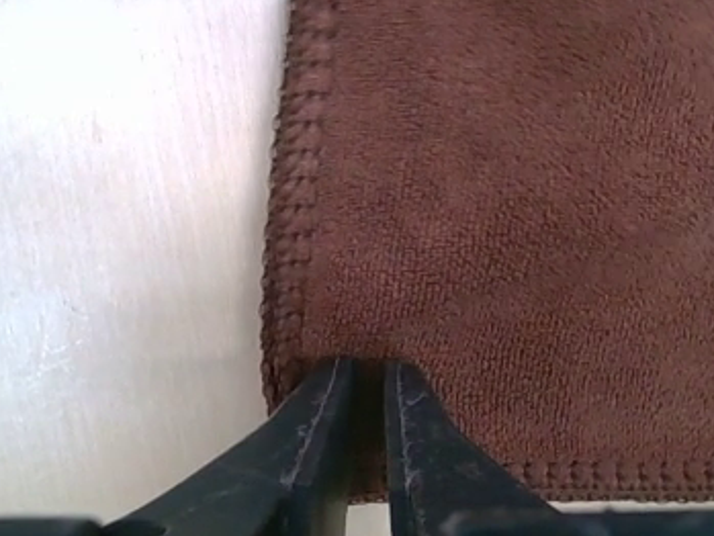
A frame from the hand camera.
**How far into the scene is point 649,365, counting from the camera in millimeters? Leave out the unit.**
149

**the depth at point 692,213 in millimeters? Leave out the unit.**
141

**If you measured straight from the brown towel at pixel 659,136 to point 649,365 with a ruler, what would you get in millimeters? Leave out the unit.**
43

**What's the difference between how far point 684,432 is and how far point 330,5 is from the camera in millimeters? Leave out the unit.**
22

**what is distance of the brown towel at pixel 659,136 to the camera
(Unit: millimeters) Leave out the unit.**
138

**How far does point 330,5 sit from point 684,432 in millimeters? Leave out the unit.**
103

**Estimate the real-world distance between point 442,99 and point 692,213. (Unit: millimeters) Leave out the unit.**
50

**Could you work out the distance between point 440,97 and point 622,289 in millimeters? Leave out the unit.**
48

